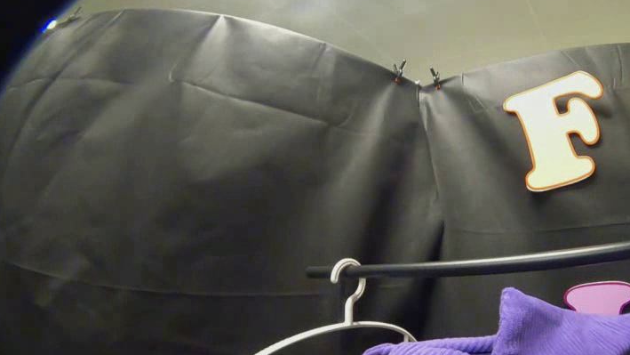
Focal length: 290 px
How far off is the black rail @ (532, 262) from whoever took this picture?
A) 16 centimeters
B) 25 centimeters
A
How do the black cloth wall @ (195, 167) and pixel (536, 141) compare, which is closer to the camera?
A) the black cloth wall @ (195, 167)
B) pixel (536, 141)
A
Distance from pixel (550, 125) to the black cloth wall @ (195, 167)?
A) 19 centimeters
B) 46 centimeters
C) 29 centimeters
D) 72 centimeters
D
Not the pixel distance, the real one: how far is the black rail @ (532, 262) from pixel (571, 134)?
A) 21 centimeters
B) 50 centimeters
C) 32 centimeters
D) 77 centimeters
B
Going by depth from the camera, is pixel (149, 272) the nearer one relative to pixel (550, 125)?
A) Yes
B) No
A
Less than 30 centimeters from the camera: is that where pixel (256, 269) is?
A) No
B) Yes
A
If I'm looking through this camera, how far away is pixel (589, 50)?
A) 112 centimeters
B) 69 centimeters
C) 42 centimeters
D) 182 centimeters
C
